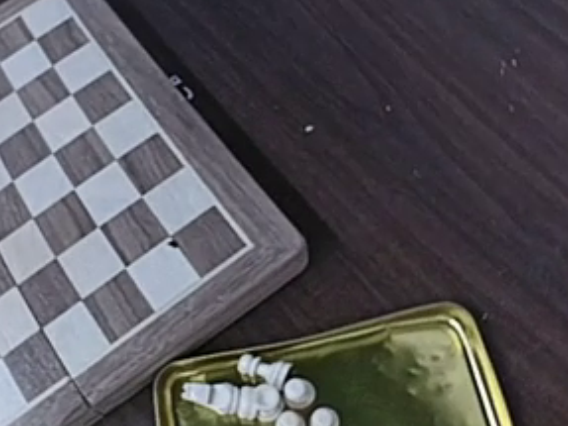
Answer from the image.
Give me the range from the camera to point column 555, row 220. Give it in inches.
Roughly 15.3 in from the viewpoint.
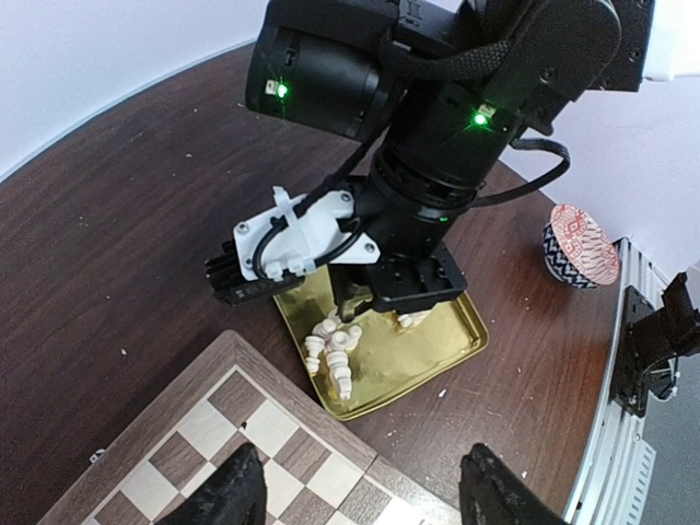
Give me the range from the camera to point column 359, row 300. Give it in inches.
Roughly 8.9 in from the viewpoint.
